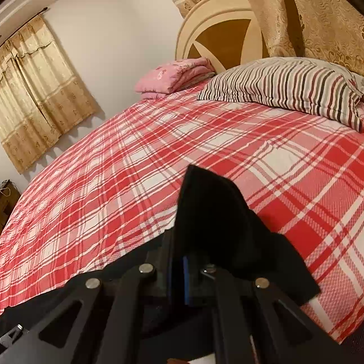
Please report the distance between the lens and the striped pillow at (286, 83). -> 0.317 m
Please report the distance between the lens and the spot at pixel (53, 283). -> 0.229 m
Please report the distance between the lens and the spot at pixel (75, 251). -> 0.279 m
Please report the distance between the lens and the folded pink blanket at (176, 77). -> 0.901 m
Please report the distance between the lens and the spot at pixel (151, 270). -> 0.072 m
